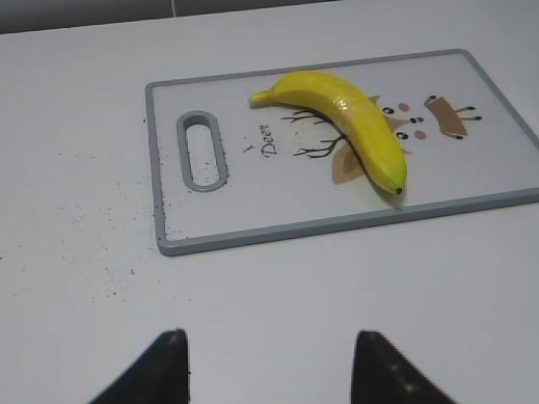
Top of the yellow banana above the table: 3.8cm
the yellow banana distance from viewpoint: 46.6cm
